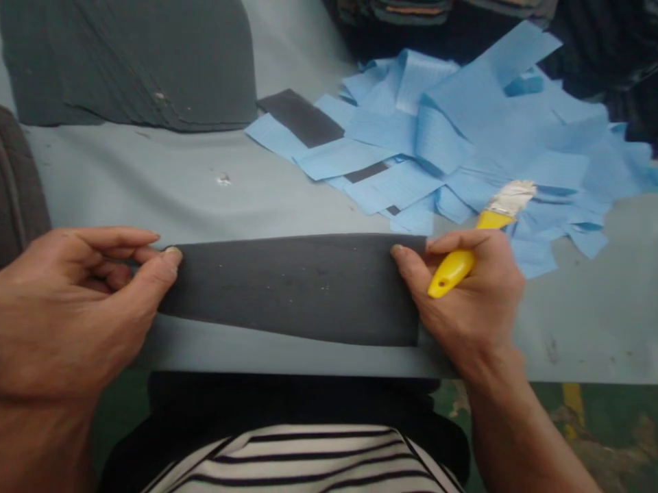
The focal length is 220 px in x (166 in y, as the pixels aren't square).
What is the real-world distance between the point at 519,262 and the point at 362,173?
0.697 feet

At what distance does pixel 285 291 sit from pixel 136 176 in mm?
189

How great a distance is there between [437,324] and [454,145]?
23.3 cm

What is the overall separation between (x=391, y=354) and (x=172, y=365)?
0.599 feet

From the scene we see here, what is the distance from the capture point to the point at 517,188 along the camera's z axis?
0.643 feet

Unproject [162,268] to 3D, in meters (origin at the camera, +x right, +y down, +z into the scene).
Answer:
(-0.117, 0.020, 0.149)

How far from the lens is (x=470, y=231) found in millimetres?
163

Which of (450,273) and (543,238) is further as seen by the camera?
(543,238)

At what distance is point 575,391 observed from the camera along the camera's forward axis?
3.870 ft

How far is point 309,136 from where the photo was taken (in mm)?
228

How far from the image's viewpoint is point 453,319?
0.16 meters

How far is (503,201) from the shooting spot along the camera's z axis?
19.3cm

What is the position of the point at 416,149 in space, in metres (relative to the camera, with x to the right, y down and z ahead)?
(0.092, -0.137, 0.238)

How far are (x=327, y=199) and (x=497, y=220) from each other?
148 mm

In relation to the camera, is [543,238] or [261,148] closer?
[261,148]

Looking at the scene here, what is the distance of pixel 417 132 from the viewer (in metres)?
0.24

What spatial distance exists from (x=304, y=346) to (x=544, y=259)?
28.7 cm

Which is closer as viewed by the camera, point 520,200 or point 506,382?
point 506,382

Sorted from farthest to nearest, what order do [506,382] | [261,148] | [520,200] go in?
[261,148]
[520,200]
[506,382]

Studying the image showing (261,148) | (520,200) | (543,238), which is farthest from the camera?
(543,238)

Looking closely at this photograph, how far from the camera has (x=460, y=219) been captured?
0.24 metres

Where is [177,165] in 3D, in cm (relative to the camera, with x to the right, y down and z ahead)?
(-14.0, -10.0, 19.8)

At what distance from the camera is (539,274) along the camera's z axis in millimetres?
249
